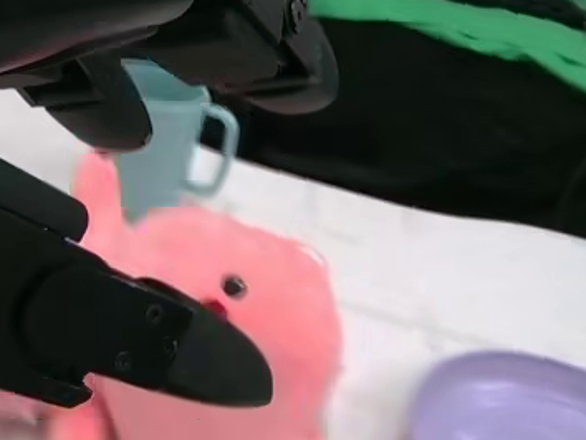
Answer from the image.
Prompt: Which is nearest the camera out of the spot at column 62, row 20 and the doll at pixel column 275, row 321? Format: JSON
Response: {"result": "spot at column 62, row 20"}

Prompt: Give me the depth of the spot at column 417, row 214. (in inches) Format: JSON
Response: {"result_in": 24.4}

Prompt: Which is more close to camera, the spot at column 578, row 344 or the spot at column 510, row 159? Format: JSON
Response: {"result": "spot at column 578, row 344"}

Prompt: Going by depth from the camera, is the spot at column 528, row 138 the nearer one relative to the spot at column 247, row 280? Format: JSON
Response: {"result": false}

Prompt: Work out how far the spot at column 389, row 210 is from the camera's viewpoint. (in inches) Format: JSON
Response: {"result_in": 24.0}

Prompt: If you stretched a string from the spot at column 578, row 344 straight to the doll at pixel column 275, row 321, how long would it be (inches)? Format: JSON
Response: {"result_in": 12.3}

